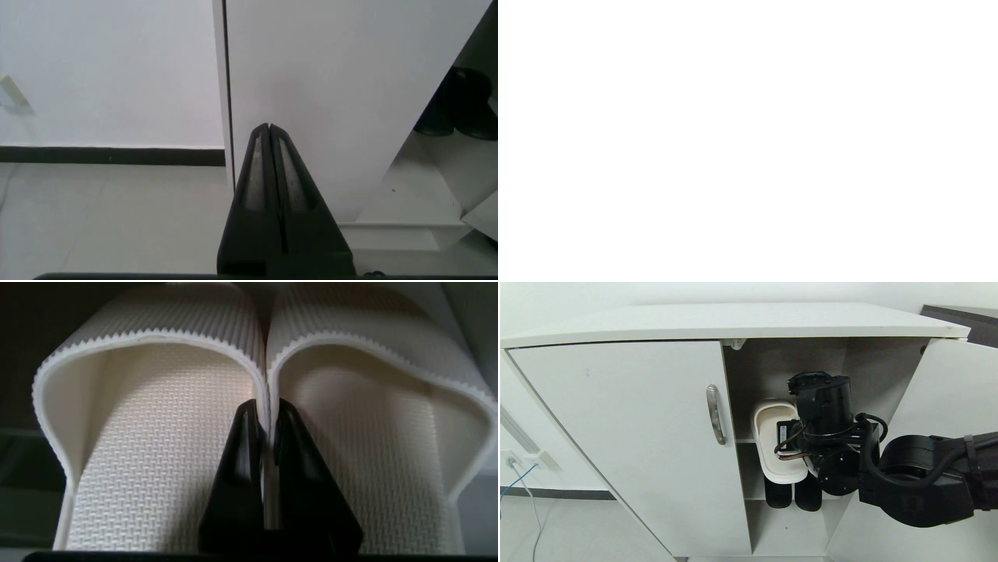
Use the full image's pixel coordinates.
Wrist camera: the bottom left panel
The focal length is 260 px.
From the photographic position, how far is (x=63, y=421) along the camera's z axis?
0.13m

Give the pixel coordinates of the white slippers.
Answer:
[157,438]
